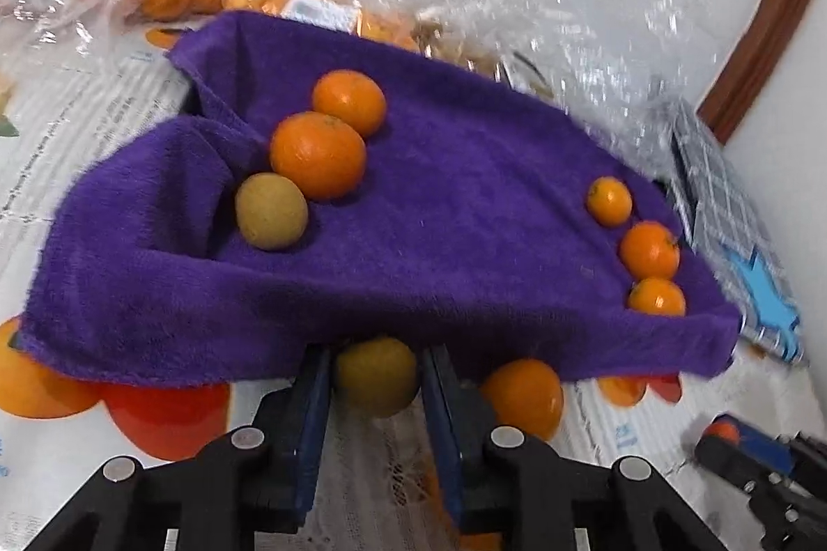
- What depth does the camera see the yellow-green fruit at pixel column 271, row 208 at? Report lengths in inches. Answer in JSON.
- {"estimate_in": 5.8}
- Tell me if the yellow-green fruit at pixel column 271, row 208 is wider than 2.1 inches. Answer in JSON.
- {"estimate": false}
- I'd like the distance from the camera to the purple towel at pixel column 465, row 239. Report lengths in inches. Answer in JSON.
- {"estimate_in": 8.1}
